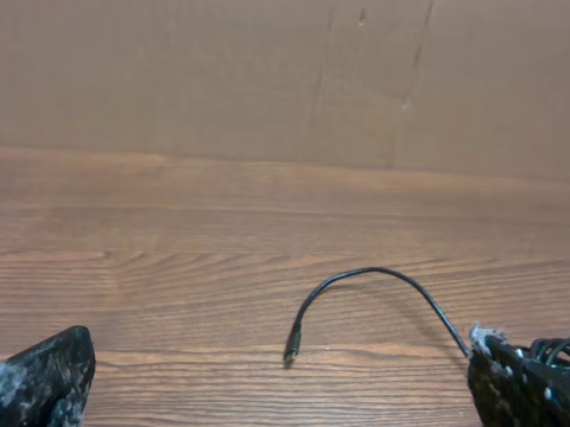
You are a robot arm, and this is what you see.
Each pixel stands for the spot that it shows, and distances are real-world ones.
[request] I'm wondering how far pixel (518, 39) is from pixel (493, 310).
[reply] 0.453 metres
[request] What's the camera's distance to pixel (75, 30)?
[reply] 0.505 metres
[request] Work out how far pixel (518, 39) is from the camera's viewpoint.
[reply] 0.592 metres
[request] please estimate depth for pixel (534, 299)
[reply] 0.396 metres
